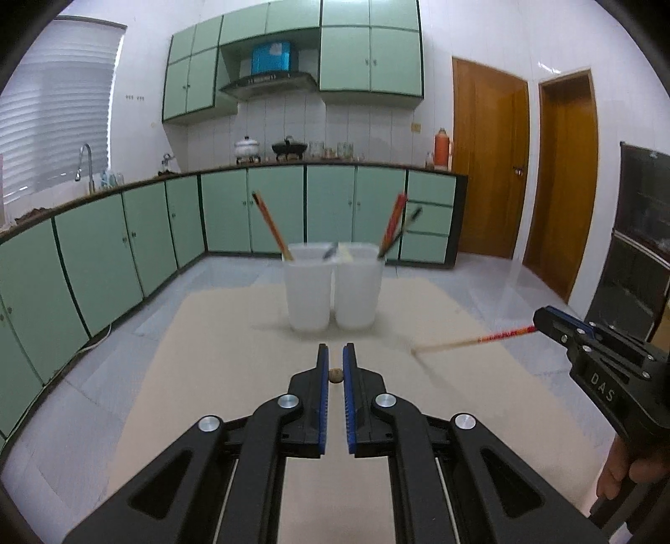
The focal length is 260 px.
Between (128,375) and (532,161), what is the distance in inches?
138.35

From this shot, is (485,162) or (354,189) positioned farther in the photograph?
(485,162)

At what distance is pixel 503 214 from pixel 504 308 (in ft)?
4.17

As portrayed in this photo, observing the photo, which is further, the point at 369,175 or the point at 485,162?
the point at 485,162

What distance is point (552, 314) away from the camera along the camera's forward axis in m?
0.14

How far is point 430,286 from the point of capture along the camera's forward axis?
564 mm

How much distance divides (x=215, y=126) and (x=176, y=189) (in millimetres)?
1041

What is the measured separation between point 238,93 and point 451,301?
2.34m

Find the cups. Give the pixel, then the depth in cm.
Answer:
[308, 293], 37.6 cm

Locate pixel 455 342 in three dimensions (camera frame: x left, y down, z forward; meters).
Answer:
(-0.197, 0.095, 0.380)

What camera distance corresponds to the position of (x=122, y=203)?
41.20 inches

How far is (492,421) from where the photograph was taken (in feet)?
0.78

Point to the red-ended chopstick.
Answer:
(473,340)

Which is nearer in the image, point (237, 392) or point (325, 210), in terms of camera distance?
point (237, 392)

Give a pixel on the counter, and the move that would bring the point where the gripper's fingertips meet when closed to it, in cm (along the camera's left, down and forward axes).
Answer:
(230,376), offset (13.8, 8.8, 17.6)

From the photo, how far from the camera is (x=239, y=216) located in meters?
1.95

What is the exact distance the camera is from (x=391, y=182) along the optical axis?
1694 mm

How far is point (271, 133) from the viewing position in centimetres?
208.1

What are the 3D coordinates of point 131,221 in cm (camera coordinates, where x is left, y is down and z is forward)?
(121.7, -37.9, 114.5)

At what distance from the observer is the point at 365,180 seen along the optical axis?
1713mm
